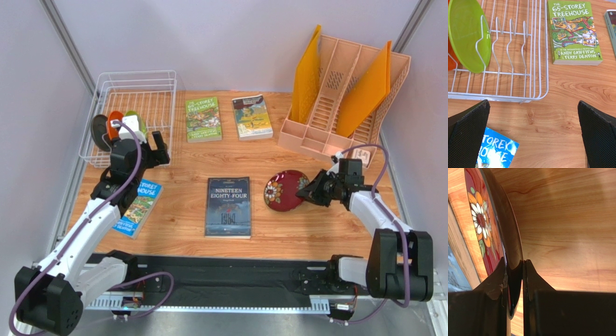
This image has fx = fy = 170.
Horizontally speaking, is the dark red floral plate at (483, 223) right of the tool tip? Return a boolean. false
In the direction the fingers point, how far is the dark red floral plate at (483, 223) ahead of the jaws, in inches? 2.2 in
